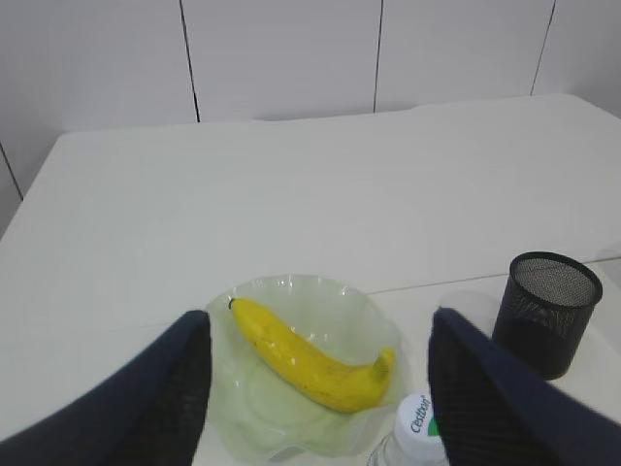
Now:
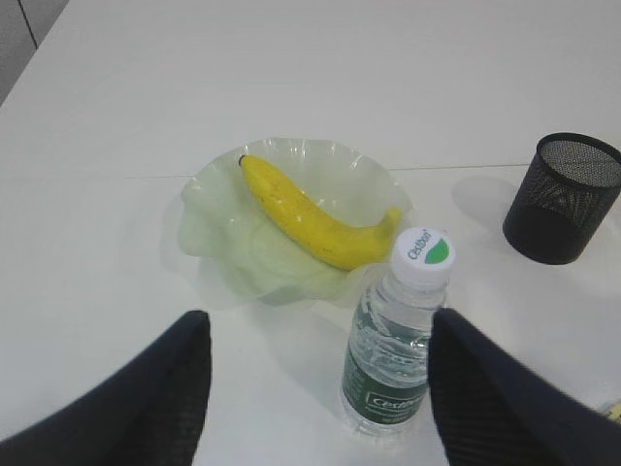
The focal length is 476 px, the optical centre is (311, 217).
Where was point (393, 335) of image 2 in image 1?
out of view
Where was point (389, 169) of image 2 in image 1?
[374, 293]
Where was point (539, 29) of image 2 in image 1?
[492, 140]
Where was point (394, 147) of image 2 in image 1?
[376, 269]
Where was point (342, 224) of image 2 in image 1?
[336, 363]
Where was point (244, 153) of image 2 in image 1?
[233, 296]
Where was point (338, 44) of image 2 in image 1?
[311, 171]
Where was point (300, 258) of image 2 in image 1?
[298, 403]
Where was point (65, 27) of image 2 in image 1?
[50, 178]
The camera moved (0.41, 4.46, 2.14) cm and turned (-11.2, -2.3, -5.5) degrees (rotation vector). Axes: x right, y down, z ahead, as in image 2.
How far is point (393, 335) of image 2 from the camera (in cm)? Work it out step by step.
Match in image 1: out of view, so can't triangulate
Depth by eye ≈ 27.2 cm
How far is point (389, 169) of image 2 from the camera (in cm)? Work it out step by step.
Match in image 1: (374, 293)
Lens distortion: small
Corrected for the turn = (374, 293) rotated by (11.2, 2.3, 5.5) degrees = (390, 206)
Shift in y = 206 - 169 = 37 px
Pixels from centre = 206 - 217 = -11 px
Depth = (focal length * move down - pixels from centre * move ahead) / shift = (476 * 4.46 - (-11) * 2.14) / 37 = (2122.96 - (-23.54)) / 37 = 2146.5 / 37 = 58.0 cm
